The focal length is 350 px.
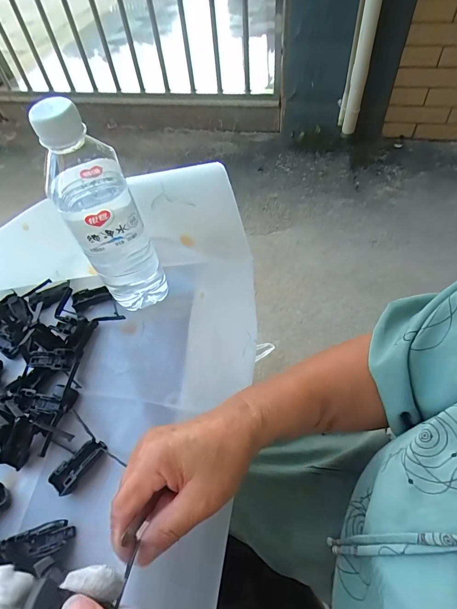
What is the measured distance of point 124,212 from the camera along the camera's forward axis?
29.4 centimetres

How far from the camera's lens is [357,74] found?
3.353 ft

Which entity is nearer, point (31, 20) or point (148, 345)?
point (148, 345)

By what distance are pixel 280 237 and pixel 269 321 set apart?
13.51 inches

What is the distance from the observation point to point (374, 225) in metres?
1.193

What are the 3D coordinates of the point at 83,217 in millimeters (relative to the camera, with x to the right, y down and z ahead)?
(-115, -69, 281)

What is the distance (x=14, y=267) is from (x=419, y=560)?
17.60 inches

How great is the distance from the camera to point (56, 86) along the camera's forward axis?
1672mm

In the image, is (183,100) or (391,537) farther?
(183,100)

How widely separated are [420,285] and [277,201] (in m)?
0.570

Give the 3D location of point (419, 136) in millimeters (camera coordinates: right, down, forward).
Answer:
(739, -654, 1374)

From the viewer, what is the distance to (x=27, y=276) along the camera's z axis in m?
0.415

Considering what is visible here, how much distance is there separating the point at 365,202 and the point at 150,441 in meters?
1.219

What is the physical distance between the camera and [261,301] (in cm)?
101.7

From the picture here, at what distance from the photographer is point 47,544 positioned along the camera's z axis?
273mm

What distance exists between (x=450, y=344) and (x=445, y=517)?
0.117 meters

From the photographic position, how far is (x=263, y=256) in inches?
43.65

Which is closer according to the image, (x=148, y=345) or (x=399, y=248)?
(x=148, y=345)

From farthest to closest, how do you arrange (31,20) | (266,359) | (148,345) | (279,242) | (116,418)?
(31,20), (279,242), (266,359), (148,345), (116,418)

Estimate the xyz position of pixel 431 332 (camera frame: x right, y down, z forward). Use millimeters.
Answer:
(157, 21, 273)

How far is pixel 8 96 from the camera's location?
1766 mm

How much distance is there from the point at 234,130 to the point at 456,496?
1.676 metres

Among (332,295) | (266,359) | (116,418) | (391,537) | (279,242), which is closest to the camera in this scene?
(391,537)
